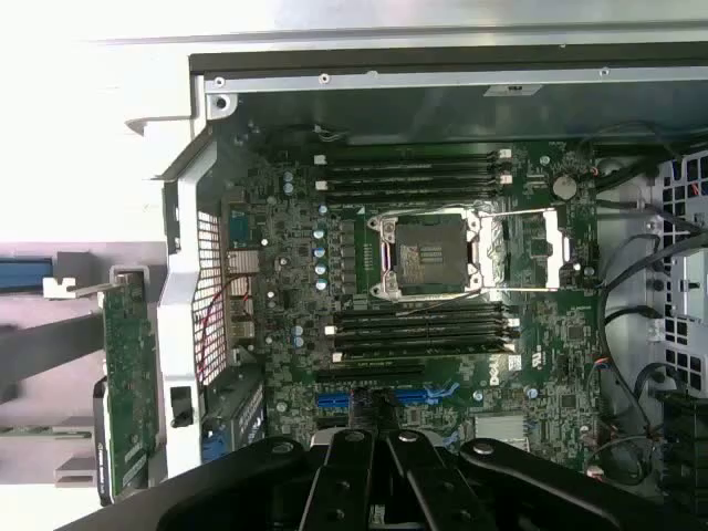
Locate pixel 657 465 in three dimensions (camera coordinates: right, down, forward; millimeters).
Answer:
(239, 153, 338)

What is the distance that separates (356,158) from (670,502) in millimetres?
361

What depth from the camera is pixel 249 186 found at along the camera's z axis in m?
0.35

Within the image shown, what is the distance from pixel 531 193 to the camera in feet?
1.19

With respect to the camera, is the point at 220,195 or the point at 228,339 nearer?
the point at 220,195

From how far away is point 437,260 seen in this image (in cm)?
36.0

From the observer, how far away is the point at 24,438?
35.1cm

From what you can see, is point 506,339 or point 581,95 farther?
point 506,339

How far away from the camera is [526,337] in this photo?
14.42 inches

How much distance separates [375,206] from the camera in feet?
1.17

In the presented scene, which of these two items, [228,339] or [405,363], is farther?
[405,363]

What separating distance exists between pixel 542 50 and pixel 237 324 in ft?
0.88

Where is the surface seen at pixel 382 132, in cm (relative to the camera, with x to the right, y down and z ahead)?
(2.2, -10.4, 32.6)

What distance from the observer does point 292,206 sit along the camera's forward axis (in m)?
0.36

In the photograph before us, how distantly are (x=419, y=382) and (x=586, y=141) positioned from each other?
0.24 meters

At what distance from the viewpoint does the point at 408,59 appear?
210mm

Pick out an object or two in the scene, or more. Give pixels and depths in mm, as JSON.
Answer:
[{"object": "gpu", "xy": [126, 376], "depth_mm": 312}, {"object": "motherboard", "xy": [443, 333], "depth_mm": 362}]

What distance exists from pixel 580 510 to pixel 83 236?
40.8 centimetres
